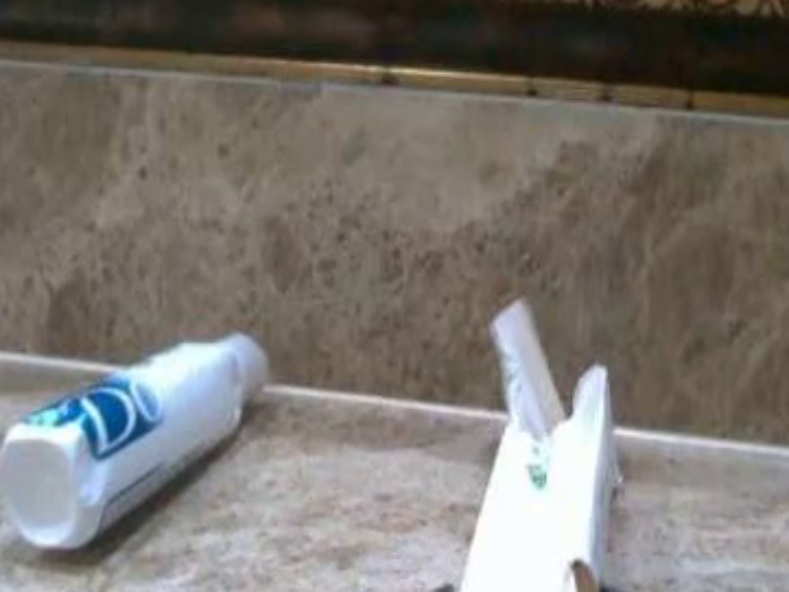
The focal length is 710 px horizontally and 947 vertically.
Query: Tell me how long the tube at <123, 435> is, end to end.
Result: 12.6cm
